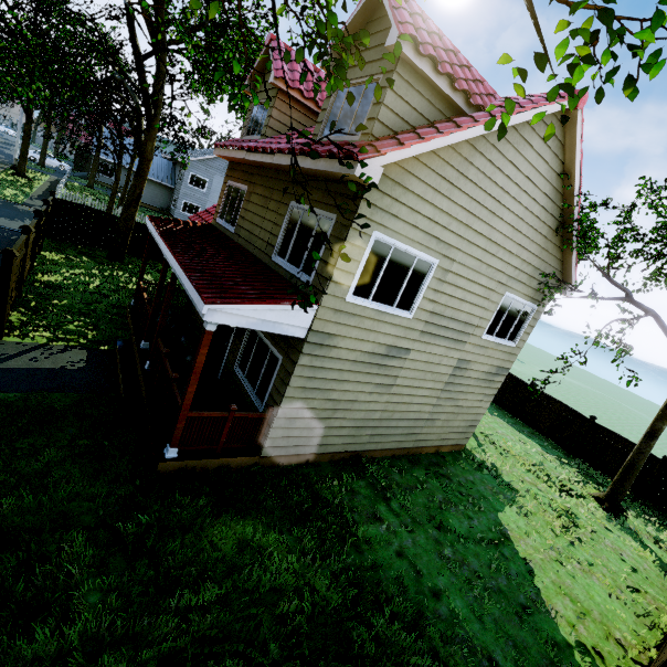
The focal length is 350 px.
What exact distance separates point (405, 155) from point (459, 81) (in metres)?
2.11

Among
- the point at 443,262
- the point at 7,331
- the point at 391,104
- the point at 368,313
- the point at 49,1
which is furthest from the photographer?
the point at 49,1

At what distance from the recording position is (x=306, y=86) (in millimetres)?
10016

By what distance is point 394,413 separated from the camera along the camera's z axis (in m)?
9.33

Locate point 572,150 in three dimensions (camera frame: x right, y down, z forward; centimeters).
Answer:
(540, -413, 816)

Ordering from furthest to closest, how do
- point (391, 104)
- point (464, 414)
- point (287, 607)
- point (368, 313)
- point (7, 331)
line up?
point (464, 414)
point (7, 331)
point (368, 313)
point (391, 104)
point (287, 607)

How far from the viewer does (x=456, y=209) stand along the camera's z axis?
733cm

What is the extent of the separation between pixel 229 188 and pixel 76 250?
1020 centimetres

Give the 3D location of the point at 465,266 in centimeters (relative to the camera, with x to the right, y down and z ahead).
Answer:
(305, -154, 827)

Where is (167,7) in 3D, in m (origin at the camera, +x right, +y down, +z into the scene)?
(-8.79, -17.23, 18.65)

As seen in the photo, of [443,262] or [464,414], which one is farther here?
[464,414]

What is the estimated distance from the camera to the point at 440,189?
6873mm

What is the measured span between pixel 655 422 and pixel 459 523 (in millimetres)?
8644

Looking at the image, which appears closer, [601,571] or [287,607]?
[287,607]

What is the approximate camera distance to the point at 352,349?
7527 mm

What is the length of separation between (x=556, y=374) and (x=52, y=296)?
48346mm

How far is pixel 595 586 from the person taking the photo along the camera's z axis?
830 centimetres

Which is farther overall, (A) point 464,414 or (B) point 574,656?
(A) point 464,414

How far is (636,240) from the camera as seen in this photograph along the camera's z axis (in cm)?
1318

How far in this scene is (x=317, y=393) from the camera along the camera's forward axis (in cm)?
753

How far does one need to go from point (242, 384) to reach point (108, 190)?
45563mm

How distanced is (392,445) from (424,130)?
7.64 m

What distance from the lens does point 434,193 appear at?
6.86 meters
